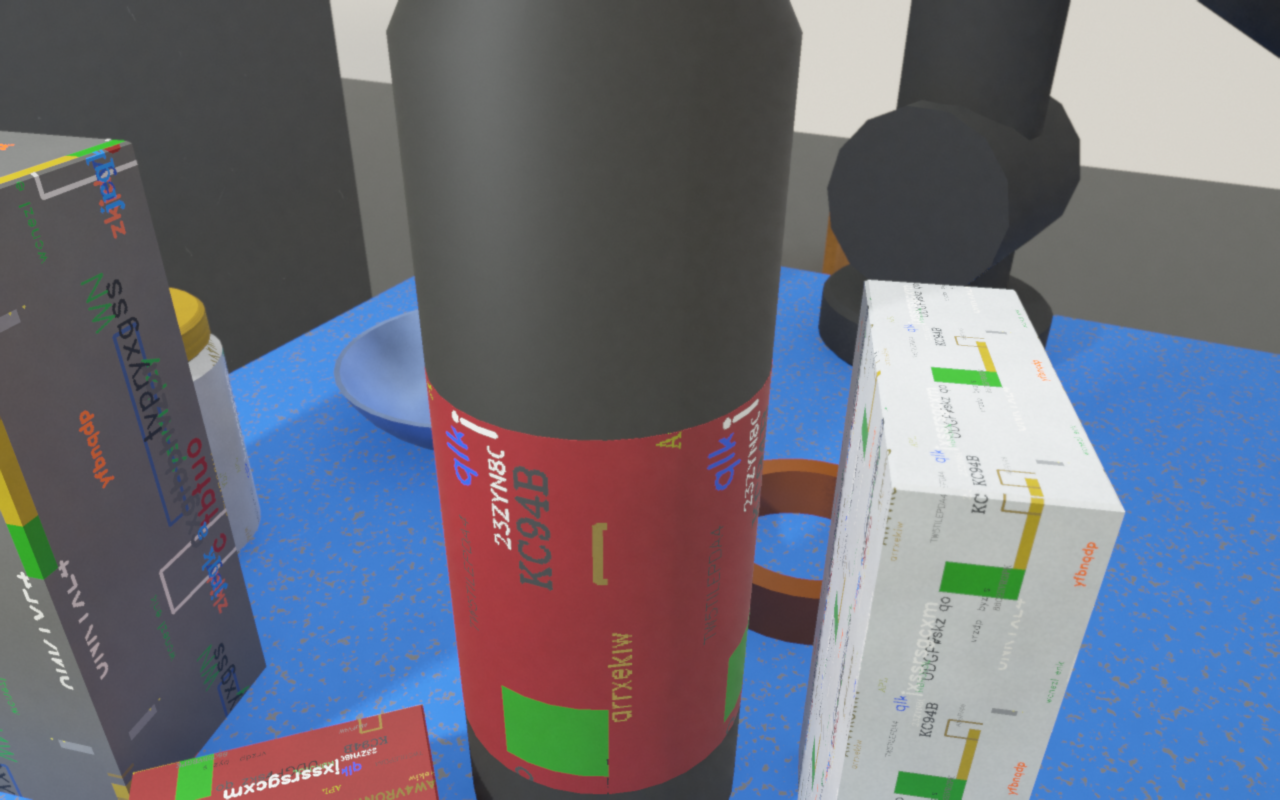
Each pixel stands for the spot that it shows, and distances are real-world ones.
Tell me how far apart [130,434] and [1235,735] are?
0.377 m

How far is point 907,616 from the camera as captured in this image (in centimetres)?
16.5

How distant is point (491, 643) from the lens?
0.240 m

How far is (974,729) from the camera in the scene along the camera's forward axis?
175mm

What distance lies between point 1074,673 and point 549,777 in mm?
212

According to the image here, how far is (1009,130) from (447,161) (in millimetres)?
403

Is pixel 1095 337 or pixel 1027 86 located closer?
pixel 1027 86

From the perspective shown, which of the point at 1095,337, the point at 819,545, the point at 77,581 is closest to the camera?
the point at 77,581

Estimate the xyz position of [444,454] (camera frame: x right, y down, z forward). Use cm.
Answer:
(-4.7, 1.3, 22.3)

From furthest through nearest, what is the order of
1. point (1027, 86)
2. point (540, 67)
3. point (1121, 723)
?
1. point (1027, 86)
2. point (1121, 723)
3. point (540, 67)

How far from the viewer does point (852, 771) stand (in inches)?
7.32

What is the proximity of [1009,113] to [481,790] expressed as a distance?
420 mm

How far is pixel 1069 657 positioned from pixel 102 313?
0.807 feet

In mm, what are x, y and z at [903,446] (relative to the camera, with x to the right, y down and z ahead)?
(46, 8, 162)

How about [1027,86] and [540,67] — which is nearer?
[540,67]

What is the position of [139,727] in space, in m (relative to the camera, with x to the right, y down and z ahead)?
(-0.153, 0.100, 0.281)

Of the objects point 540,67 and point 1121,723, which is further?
point 1121,723

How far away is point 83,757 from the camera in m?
0.276

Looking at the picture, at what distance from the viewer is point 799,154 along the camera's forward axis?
172.67 inches

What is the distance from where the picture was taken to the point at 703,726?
257 mm

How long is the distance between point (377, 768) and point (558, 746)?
0.062 meters

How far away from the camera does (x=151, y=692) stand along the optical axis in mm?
285

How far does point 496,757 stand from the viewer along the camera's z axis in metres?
0.264
